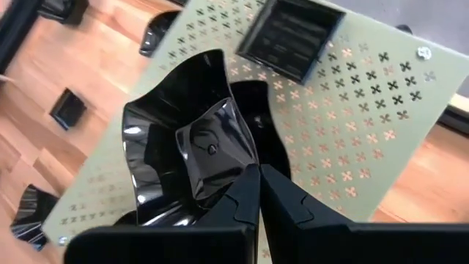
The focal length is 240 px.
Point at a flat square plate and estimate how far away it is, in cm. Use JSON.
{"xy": [293, 37], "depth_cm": 18.0}
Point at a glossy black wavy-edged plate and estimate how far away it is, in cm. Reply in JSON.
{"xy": [187, 143], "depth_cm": 16.0}
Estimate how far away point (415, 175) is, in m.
0.280
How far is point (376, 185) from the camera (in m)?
0.160
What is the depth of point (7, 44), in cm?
51.9
